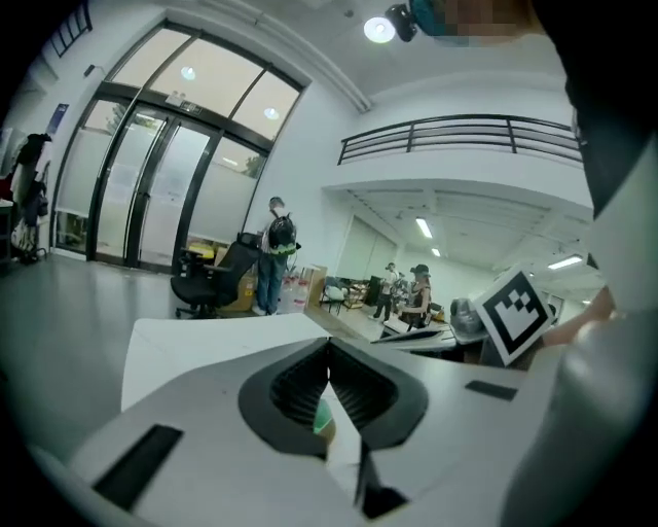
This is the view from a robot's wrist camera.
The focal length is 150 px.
### How far off is the spot at pixel [272, 182] from whoever took this picture (m)? Answer in JSON.
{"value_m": 2.47}

### How far off is the spot at pixel [295, 175] from whoever took this picture (m)? Answer in JSON.
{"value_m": 2.67}

### How far off is the spot at pixel [193, 272] from whoever took this picture (m)? Answer in JSON.
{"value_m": 1.33}

### How far off is the spot at pixel [346, 171] from whoever took this picture (m)? Answer in JSON.
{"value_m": 2.58}

